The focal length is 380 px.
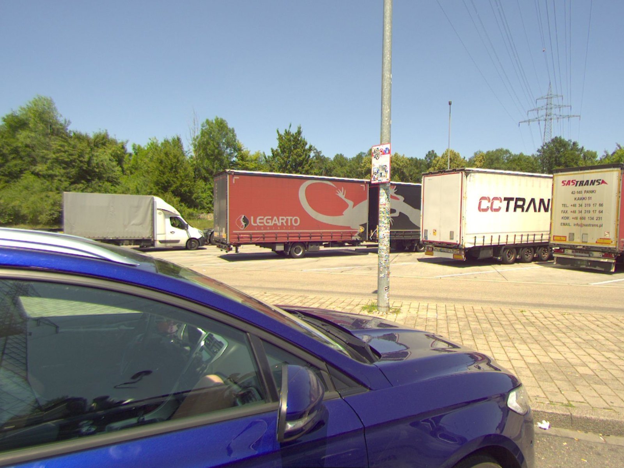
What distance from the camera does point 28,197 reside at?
29089 mm

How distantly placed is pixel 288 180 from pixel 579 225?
12.7m

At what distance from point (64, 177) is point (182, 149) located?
12.7 metres

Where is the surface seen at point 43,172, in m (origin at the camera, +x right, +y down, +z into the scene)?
(-25.56, -5.67, 38.20)

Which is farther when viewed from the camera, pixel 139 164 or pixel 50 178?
pixel 139 164

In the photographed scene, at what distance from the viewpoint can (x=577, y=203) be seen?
1479 centimetres

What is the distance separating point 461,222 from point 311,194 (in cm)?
745

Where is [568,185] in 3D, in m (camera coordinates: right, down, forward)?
(10.47, -1.90, 15.14)

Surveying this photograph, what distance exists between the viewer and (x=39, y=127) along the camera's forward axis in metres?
41.9

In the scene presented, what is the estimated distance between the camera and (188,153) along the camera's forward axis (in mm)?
47942

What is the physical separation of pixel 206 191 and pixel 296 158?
34.7 ft

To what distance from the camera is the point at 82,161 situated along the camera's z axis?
3736 centimetres

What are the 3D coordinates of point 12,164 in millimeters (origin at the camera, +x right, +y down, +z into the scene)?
(-30439, -6816, 40958)

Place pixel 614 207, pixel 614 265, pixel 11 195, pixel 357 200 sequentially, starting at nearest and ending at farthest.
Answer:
1. pixel 614 207
2. pixel 614 265
3. pixel 357 200
4. pixel 11 195

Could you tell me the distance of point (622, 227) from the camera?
1387cm

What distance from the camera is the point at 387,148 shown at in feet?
20.9

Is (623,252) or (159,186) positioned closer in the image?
(623,252)

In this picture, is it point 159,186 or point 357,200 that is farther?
point 159,186

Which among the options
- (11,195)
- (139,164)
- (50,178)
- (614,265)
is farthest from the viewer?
(139,164)

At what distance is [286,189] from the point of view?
61.5ft

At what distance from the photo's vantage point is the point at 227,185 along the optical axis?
1751 cm

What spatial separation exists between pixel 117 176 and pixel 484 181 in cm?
3704

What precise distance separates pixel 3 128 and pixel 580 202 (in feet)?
208
